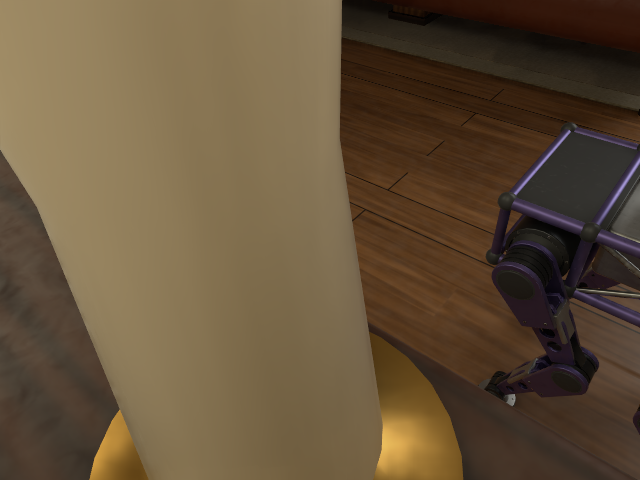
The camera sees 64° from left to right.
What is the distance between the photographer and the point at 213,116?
12.3 centimetres

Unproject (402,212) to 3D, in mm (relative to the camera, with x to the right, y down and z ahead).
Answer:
(293, -98, 1815)

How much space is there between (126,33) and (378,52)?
2.945m

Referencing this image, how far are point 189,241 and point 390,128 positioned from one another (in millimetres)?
2179

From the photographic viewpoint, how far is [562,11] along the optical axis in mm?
2145

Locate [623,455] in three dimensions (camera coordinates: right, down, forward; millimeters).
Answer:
(680, 483, 1144)

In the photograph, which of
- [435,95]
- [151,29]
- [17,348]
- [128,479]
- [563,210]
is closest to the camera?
[151,29]

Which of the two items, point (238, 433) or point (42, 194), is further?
point (238, 433)

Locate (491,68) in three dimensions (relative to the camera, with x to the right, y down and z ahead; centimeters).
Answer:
(86.5, -86.5, 257.7)

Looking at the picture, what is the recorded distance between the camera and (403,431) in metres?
0.360

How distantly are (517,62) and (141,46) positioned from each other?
2.842 meters

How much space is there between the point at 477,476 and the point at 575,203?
27.36 inches

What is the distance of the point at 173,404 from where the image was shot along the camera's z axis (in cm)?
19.5

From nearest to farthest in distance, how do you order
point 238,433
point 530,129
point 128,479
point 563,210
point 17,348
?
point 238,433 < point 128,479 < point 17,348 < point 563,210 < point 530,129

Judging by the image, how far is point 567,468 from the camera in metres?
0.361

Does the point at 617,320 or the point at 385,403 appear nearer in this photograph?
the point at 385,403

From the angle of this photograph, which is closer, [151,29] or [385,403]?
[151,29]

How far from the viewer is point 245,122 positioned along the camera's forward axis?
0.129m

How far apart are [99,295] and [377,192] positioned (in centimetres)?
177.6

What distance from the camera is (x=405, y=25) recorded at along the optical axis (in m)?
3.070

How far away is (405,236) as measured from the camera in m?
1.721

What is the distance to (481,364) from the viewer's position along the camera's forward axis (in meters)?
1.339

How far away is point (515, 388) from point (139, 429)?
3.589 ft
